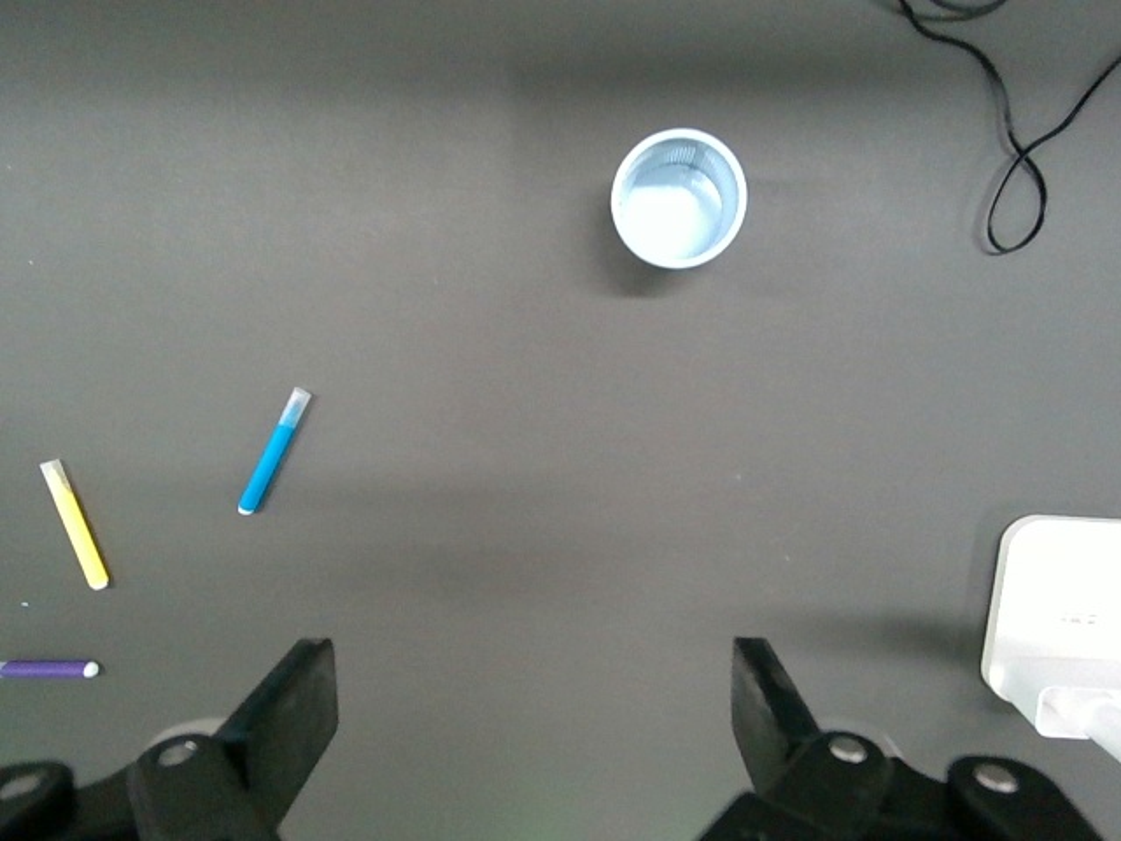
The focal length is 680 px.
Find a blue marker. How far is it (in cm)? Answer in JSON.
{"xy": [275, 451], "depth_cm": 61.8}
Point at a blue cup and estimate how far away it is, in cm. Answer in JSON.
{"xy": [678, 198], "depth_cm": 54.3}
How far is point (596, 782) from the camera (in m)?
0.66
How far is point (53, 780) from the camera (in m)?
0.10
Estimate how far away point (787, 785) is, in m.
0.10
